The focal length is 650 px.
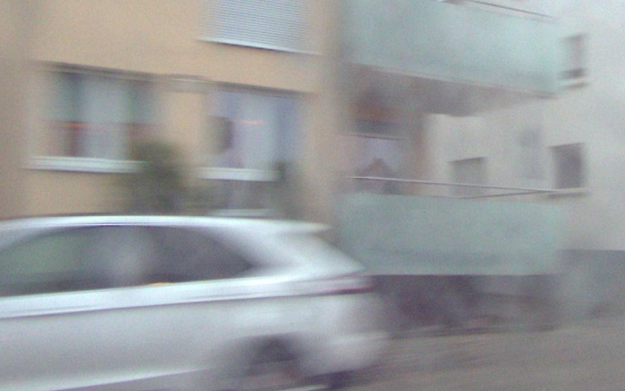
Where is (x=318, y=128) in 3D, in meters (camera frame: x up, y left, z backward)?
(0.95, -0.12, -9.91)

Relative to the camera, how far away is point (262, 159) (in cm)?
910

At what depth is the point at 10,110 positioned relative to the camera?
8.87m

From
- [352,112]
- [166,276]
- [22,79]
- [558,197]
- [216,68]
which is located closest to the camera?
[166,276]

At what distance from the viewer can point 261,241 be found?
17.1 feet

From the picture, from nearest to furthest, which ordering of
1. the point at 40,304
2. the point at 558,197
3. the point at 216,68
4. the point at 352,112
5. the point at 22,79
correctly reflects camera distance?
1. the point at 40,304
2. the point at 22,79
3. the point at 216,68
4. the point at 352,112
5. the point at 558,197

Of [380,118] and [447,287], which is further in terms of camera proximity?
[380,118]

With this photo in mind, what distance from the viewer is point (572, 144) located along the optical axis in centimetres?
1641

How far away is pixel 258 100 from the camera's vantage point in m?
9.91

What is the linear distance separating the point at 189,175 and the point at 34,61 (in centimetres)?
227

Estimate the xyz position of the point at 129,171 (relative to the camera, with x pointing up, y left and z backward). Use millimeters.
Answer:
(272, 2185, -8524)

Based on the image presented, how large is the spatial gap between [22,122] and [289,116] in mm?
3426

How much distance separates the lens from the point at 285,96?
32.8 feet

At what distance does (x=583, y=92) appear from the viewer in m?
16.1

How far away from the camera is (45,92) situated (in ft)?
30.0

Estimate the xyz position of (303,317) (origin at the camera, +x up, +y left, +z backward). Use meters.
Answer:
(-0.91, 0.06, -5.10)

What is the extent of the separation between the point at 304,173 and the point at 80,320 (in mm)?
5524

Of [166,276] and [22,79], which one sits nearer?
[166,276]

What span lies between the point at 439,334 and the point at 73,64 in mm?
6031

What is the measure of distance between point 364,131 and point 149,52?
406cm

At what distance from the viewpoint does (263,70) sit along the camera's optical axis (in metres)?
9.74

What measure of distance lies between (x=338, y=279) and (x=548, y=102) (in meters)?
13.6
